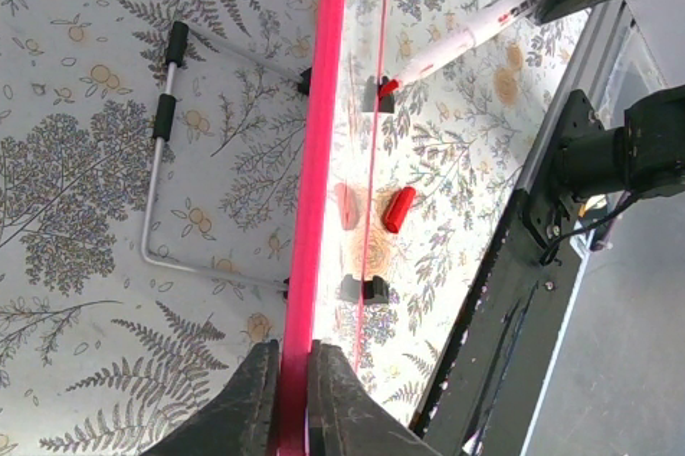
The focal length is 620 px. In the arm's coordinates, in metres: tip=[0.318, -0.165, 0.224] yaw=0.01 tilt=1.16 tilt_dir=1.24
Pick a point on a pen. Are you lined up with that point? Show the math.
Pen: pixel (515, 2)
Spot straight below the gripper: (51, 373)
Error right in the image ≈ 0.076 m
Error up in the image ≈ 0.119 m
Image right, in the arm's axes = (cos(yaw), sin(yaw)) = (cos(0.01), sin(0.01)) = (1.000, 0.010)
Image up, in the arm's axes = (-sin(yaw), cos(yaw)) = (-0.010, 1.000)
Move = error right × image right + error up × image up = 0.076 × (1.000, 0.010) + 0.119 × (-0.010, 1.000) = (0.075, 0.120) m
Goal = tip + move = (0.318, -0.165) + (0.075, 0.120) = (0.393, -0.045) m
Length of the move = √(0.075² + 0.120²) = 0.142 m
Lined up (within 0.02 m)? 0.142 ≥ 0.02, so no
